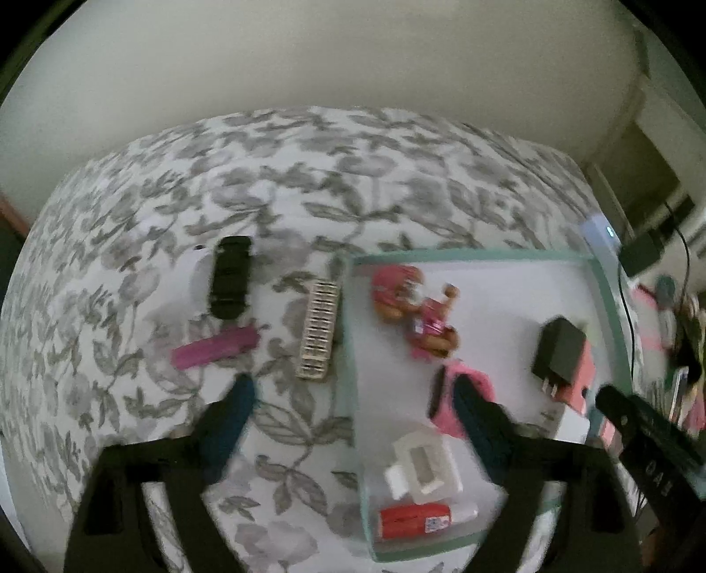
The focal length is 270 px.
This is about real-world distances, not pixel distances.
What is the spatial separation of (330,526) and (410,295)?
18.8 centimetres

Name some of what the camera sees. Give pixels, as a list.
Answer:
- plain cream wall (353, 53)

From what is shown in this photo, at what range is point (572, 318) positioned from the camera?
21.5 cm

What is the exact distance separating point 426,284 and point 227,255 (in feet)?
0.56

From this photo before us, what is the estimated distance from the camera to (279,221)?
24.9cm

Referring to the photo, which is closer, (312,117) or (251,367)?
(251,367)

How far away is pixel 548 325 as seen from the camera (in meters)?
0.20

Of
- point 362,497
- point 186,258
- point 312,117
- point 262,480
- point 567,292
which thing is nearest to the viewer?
point 362,497

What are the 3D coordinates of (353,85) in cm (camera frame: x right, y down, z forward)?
(0.3, -35.5, 33.7)

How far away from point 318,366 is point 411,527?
0.14 m

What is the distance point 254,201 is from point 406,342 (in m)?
0.20

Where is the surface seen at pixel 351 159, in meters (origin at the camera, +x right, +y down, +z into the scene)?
(0.000, -0.168, 0.288)

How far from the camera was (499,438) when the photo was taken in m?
0.07

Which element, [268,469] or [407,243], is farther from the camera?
[407,243]

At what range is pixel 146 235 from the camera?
0.25m

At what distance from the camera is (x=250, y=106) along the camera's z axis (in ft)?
1.18

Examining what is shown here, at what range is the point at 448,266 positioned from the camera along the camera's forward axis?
0.734 feet

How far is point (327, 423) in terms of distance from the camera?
0.19 meters
